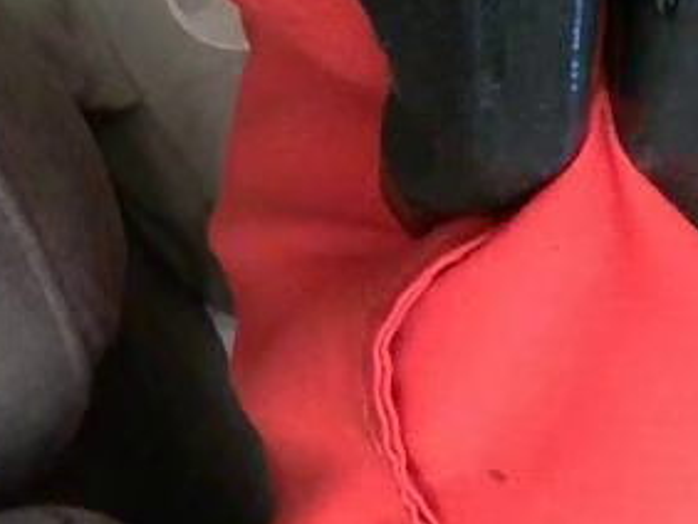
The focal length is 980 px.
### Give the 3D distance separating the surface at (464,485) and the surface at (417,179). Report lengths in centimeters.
Roughly 3.3 cm in a straight line.

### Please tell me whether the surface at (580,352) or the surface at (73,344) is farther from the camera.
The more distant is the surface at (73,344).

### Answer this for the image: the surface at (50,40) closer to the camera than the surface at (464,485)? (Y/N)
N

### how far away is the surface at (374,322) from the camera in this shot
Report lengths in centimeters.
Roughly 8.1 cm from the viewpoint.

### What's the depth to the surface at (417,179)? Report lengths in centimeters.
Depth: 8.0 cm.

